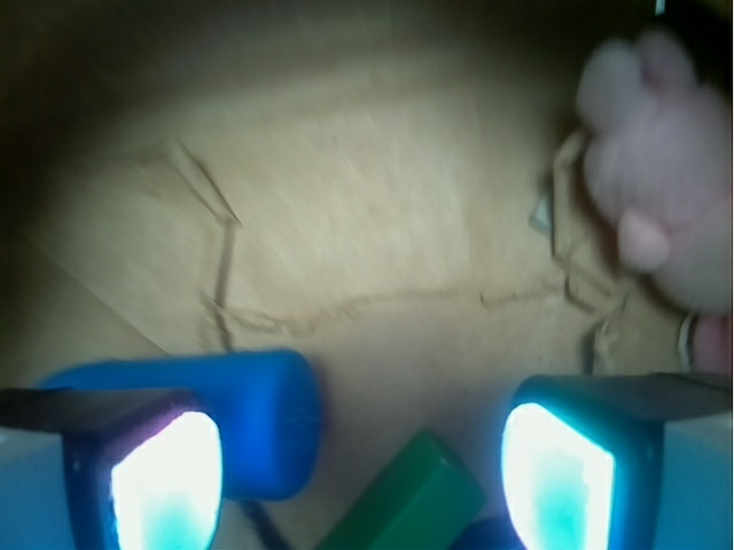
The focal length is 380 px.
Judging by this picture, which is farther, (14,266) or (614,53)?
(14,266)

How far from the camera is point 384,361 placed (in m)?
0.130

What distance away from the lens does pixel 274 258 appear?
13.5cm

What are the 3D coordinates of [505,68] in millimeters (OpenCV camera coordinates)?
(56, -76, 130)

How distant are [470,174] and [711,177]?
0.068 m

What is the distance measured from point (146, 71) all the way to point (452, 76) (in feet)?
0.358

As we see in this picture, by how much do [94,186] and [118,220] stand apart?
18 millimetres

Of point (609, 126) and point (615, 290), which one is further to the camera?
point (615, 290)

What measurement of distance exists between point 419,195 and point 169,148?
95 millimetres

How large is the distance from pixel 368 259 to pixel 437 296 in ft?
0.088

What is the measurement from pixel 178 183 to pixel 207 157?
0.57 inches

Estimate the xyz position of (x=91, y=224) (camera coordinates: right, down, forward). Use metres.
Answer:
(-0.100, -0.022, 0.141)

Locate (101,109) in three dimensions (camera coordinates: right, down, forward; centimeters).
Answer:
(-9.2, -6.4, 13.3)

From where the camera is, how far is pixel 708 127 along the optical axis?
0.286 ft

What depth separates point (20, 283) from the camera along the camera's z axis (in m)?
0.143

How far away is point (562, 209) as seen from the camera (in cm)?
12.4

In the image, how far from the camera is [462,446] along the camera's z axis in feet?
0.413

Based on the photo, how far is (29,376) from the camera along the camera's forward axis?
140mm

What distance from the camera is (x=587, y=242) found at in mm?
123

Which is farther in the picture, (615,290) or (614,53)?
(615,290)

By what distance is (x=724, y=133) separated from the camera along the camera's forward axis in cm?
8.6
